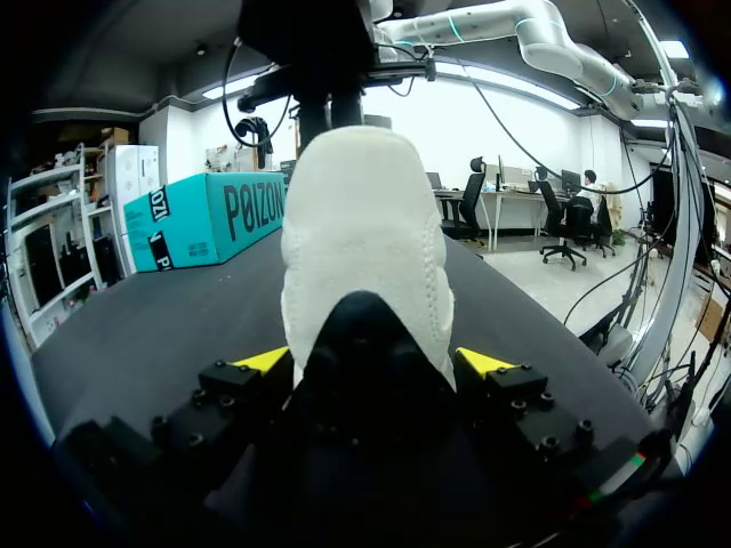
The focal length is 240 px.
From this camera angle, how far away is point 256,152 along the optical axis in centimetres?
233.3

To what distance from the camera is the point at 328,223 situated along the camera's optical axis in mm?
64

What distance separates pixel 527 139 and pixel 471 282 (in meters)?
3.831

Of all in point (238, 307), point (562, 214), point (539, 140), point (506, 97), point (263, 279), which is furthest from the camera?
point (539, 140)

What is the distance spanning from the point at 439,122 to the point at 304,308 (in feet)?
11.212

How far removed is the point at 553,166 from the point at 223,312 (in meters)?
4.392

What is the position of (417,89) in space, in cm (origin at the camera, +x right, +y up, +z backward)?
(62.4, 238.4, -251.1)

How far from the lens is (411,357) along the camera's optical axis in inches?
2.48

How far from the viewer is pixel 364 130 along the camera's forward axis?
0.063 metres

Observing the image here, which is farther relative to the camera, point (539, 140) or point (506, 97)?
point (539, 140)

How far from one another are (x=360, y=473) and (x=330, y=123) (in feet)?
0.644

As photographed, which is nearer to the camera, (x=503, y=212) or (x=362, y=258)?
(x=362, y=258)

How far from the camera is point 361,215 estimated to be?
0.205 feet

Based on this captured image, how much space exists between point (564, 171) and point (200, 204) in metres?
4.400

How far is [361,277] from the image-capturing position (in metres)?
0.063

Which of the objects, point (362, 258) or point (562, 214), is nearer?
point (362, 258)

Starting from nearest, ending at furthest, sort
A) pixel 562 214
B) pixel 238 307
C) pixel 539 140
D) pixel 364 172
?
pixel 364 172 < pixel 238 307 < pixel 562 214 < pixel 539 140

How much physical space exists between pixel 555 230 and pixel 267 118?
12.685 feet

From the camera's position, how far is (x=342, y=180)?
0.062 m

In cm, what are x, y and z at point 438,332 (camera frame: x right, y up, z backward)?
(2.0, -1.9, -6.6)

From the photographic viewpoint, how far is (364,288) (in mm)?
63

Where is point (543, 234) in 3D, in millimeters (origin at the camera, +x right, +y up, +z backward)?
(2873, 570, -3237)

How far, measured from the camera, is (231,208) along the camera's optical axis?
0.383 m
